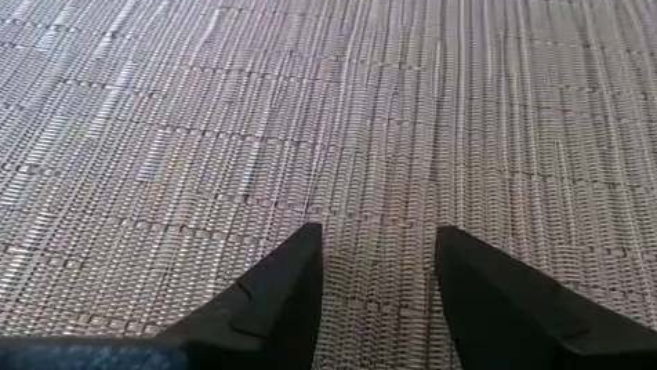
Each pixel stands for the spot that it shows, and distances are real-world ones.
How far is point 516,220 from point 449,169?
24mm

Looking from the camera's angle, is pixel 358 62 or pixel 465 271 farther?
pixel 358 62

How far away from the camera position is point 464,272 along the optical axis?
0.087m

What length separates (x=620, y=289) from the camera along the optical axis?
11.7 centimetres

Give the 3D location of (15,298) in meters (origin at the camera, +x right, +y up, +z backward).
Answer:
(-0.077, -0.028, -0.111)

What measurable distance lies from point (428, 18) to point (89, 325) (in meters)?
0.151

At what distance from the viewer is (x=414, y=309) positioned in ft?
0.371

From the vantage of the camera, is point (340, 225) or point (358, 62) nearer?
point (340, 225)

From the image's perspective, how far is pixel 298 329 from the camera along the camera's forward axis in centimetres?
7.6

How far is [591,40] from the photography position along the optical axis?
6.58 inches

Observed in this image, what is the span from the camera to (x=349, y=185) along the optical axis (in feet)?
0.431

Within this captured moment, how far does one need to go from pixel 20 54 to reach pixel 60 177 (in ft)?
0.189

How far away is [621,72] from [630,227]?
0.065 m

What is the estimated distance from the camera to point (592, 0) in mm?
180

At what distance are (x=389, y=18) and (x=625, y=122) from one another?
3.57 inches

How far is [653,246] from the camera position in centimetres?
12.3

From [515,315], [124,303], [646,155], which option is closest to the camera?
[515,315]

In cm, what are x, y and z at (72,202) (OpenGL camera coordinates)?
(-7.1, -0.5, -12.5)

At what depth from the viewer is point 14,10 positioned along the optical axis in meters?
0.166

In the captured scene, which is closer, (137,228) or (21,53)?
(137,228)

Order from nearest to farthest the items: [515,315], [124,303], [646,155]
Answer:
[515,315] < [124,303] < [646,155]

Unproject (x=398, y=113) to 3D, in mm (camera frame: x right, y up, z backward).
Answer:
(23, 23, -146)

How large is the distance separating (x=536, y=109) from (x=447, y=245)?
7.9 centimetres
